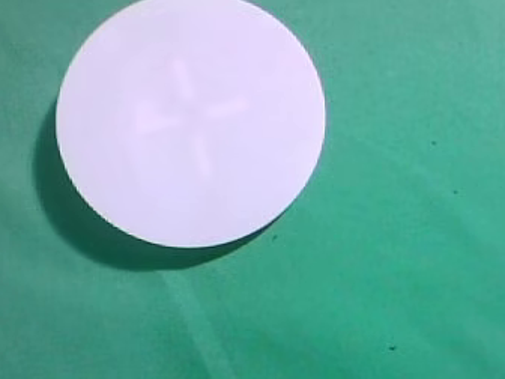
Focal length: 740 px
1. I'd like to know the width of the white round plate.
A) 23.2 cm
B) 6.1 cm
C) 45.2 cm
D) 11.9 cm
D) 11.9 cm
